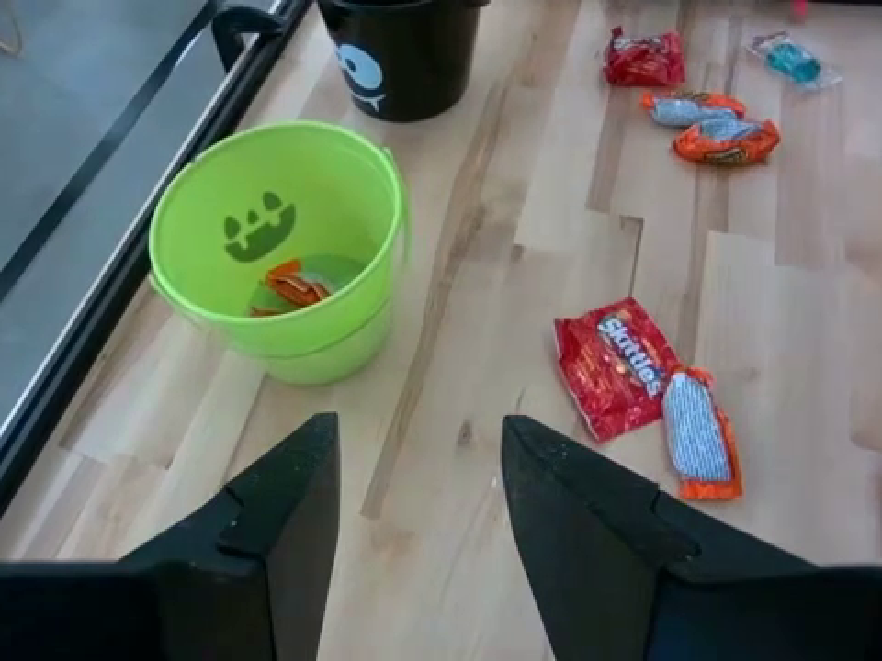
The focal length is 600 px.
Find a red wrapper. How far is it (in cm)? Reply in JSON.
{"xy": [618, 360], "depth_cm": 38.0}
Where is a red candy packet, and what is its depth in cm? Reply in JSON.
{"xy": [644, 57], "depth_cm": 50.3}
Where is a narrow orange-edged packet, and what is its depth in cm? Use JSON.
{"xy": [701, 434], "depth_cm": 33.8}
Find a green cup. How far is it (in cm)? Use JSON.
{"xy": [287, 195], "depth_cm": 41.5}
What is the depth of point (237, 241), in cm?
41.9
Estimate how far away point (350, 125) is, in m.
0.53
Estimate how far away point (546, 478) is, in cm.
8.4
